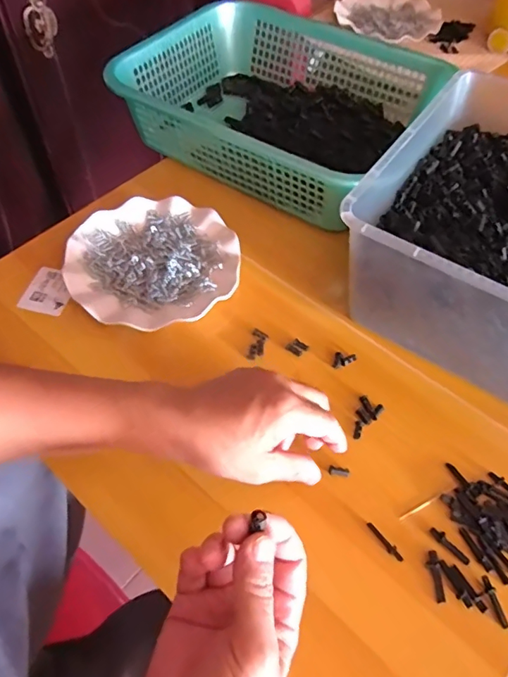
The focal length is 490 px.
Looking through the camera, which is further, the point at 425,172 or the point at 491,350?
the point at 425,172

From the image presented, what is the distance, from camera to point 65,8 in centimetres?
74.6

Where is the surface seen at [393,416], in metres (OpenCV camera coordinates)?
(0.127, 0.071, 0.451)

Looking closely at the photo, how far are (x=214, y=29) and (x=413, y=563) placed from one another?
0.736m

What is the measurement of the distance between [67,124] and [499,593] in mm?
941

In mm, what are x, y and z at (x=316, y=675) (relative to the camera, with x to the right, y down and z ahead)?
(45, 244, 356)

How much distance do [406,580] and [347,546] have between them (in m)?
0.048

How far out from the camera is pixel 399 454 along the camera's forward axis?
0.431 m

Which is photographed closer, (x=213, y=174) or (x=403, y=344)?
(x=403, y=344)

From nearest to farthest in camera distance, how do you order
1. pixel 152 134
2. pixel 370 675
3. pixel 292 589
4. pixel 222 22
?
pixel 292 589 → pixel 370 675 → pixel 152 134 → pixel 222 22

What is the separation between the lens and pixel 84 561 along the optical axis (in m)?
0.575

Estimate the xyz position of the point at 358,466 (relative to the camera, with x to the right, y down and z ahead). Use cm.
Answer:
(9.0, 11.0, 42.2)

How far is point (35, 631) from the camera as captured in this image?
437 mm

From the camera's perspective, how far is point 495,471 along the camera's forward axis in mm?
422

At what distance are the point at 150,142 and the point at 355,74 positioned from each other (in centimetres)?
30.2

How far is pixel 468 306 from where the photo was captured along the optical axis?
39.1 centimetres

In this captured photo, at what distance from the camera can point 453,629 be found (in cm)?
35.8

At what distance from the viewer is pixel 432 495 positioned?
1.352ft

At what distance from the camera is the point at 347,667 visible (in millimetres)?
355

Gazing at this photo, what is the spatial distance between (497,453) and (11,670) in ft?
1.442

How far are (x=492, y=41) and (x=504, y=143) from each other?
41.8 cm

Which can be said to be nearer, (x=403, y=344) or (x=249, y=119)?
(x=403, y=344)

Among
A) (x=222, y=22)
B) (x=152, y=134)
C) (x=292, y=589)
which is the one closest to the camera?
(x=292, y=589)
